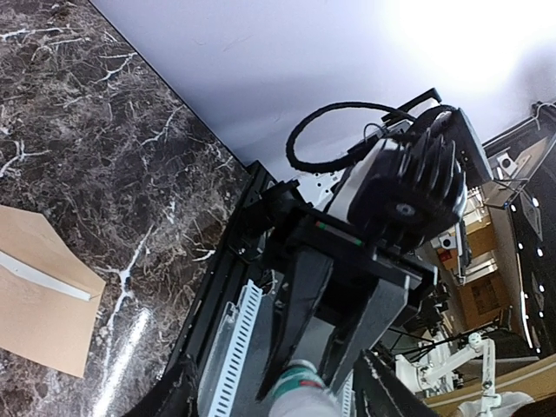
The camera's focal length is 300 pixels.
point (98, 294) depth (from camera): 32 cm
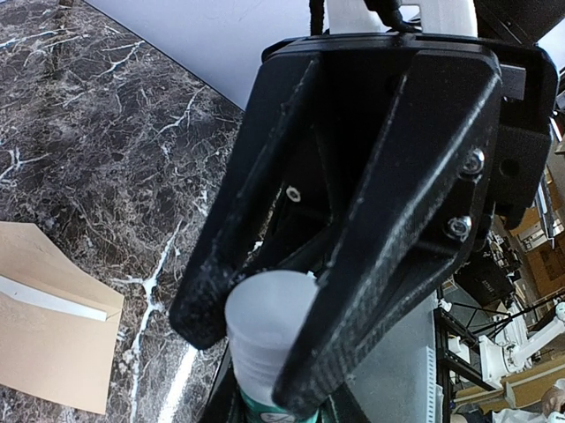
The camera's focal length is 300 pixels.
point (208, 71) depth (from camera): 61 cm
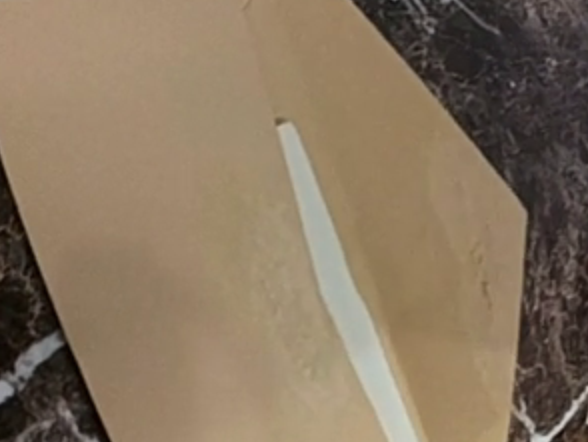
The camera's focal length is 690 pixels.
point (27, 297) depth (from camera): 16 cm
